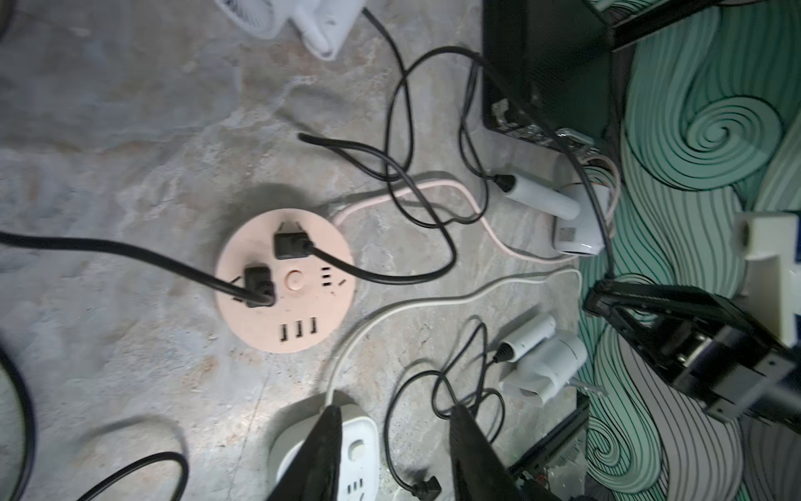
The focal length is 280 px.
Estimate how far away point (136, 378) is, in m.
0.193
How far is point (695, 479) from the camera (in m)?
0.525
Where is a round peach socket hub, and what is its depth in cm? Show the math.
Position in the image: (285, 327)
Opposite edges: (283, 209), (286, 352)
Apparent size = sqrt((286 - 283)^2 + (352 - 209)^2) = 143 px
True size: about 10.6 cm
Depth = focal length * true size / apparent size = 280 * 10.6 / 143 = 20.8 cm
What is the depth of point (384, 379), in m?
0.315
